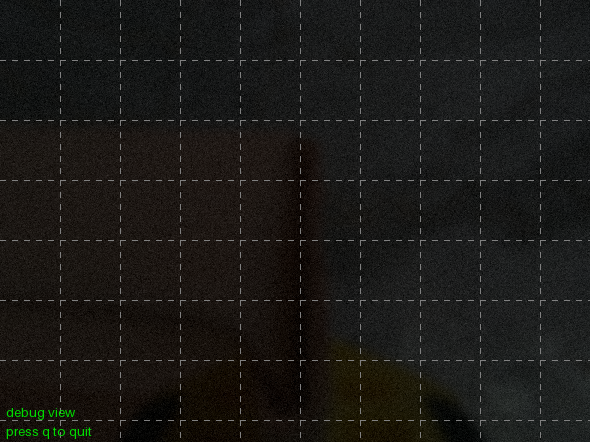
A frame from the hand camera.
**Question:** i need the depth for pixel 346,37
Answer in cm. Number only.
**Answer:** 15.6

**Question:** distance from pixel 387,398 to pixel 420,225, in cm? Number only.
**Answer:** 11.8

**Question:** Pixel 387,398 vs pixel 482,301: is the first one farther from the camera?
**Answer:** no

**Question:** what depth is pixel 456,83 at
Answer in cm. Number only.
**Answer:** 16.8

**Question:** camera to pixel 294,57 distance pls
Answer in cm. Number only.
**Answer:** 15.3

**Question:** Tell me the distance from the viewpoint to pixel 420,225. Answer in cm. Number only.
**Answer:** 17.1

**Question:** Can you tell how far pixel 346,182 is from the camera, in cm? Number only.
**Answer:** 16.2

